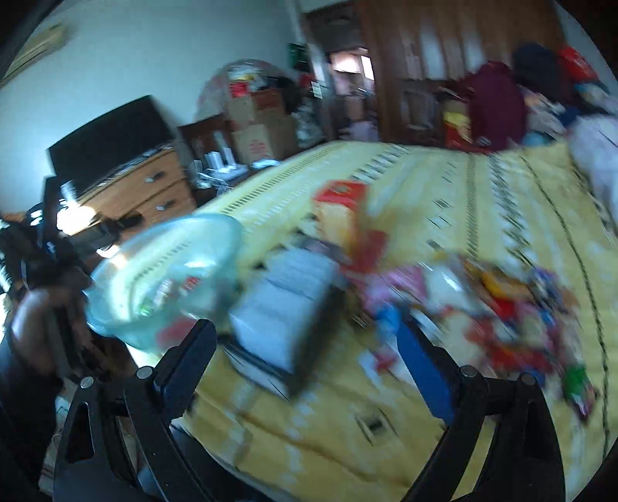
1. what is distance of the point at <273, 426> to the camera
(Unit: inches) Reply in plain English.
The estimated depth of the point at <273, 426> from the camera is 9.1 in.
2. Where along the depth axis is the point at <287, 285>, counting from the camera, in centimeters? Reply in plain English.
The range from the camera to the point at <287, 285> is 24.9 cm.
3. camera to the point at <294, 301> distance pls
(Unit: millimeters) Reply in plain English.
The distance between the lens and the point at <294, 301> is 231 mm.
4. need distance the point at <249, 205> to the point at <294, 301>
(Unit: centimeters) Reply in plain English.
The distance separating the point at <249, 205> and the point at <294, 301> is roughly 61.7 cm.
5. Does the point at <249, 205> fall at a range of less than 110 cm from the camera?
yes
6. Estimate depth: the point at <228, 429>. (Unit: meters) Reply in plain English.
The depth of the point at <228, 429> is 0.236 m.
